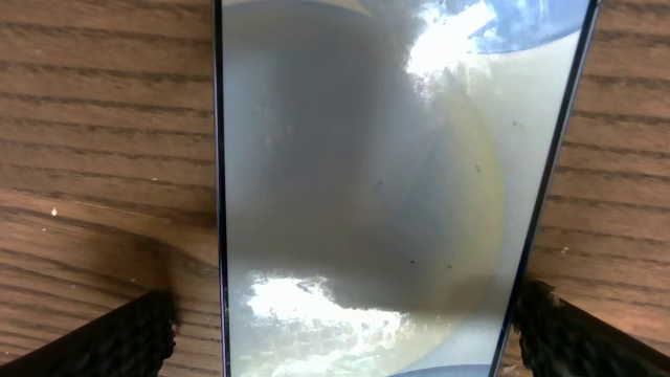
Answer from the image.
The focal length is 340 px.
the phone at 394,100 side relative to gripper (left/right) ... right
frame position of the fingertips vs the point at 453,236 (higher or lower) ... lower
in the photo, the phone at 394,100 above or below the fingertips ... above
